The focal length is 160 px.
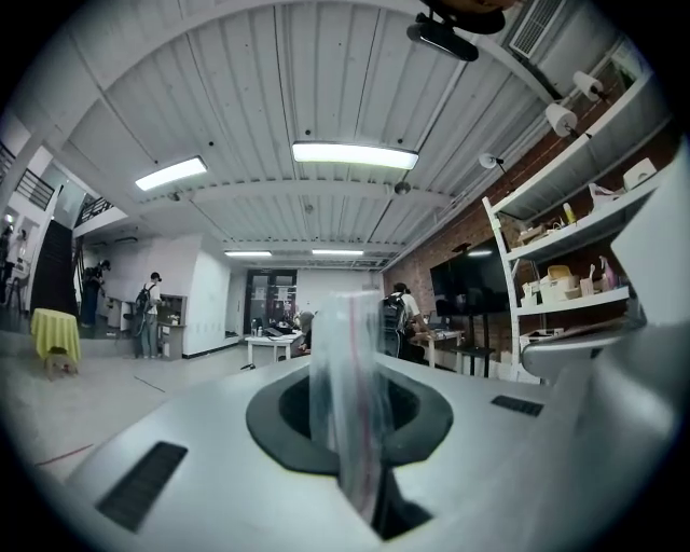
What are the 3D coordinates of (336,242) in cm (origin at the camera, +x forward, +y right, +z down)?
(407.9, -17.5, -81.4)

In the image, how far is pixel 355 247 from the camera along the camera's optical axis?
4.110 metres

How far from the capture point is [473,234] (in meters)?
1.914

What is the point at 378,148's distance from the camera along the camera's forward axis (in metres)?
1.258

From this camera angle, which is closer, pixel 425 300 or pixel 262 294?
pixel 425 300

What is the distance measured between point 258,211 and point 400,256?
11.279ft

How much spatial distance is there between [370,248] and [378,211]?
1.365m

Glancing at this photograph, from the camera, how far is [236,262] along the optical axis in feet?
14.814

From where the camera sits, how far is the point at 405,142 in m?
1.507

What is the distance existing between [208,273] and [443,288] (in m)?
4.833

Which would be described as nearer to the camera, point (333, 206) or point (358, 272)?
point (333, 206)

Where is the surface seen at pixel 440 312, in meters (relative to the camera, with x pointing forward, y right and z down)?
(2.045, 1.347, 0.533)

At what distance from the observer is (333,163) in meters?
1.839

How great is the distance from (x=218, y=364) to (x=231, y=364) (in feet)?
0.852

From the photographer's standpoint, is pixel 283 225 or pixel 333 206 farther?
pixel 283 225

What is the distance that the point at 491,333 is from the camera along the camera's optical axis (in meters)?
1.553

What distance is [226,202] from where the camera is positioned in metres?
2.338

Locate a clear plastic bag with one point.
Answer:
(348,387)
